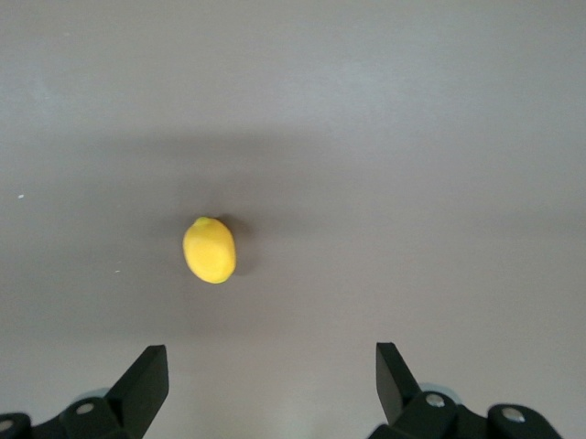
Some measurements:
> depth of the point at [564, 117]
The camera is 44.1 centimetres from the point at [564, 117].
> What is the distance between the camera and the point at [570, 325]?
It's about 52.8 centimetres away.
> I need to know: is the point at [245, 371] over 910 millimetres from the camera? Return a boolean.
False
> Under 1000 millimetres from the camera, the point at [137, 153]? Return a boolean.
True
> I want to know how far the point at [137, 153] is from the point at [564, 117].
I'd say 54.6 centimetres.
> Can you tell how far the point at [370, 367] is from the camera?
55.3 centimetres from the camera.
